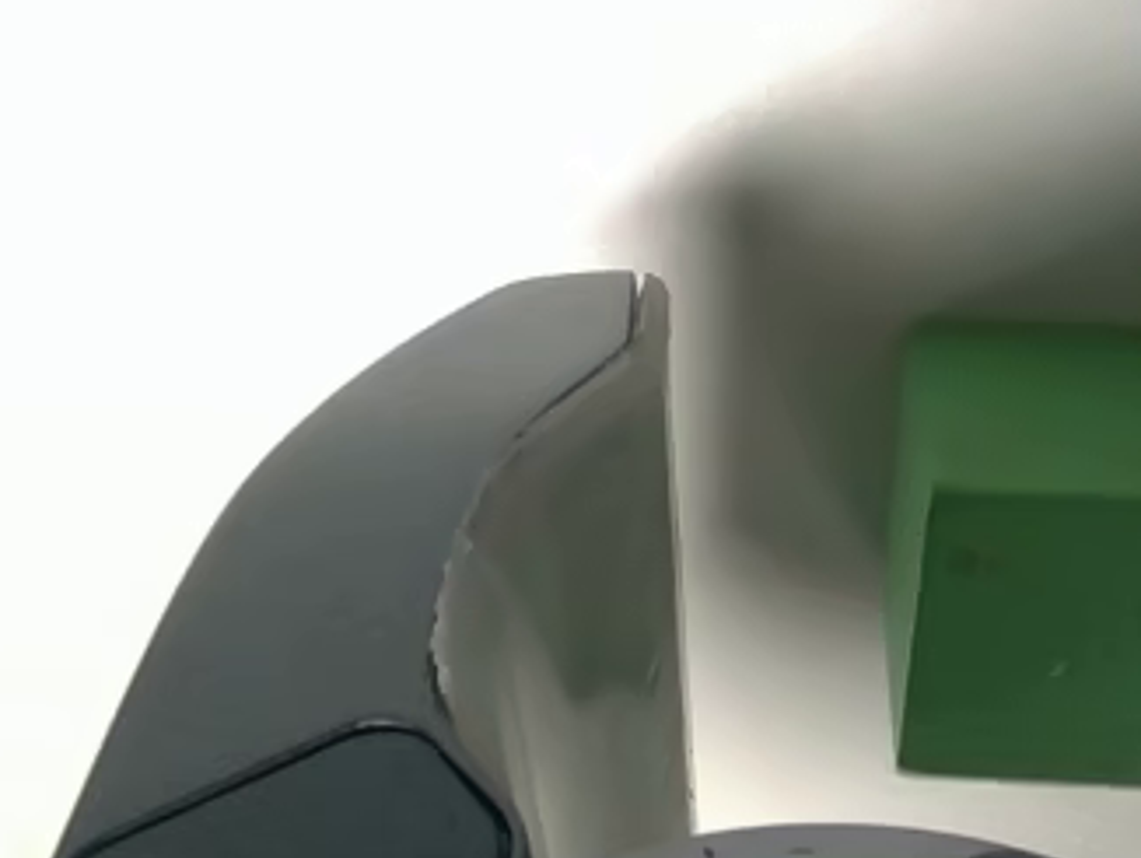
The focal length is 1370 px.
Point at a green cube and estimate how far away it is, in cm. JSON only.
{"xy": [1090, 544], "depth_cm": 14.2}
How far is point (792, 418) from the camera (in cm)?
18.4
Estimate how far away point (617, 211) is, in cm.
17.1
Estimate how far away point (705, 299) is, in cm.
17.6
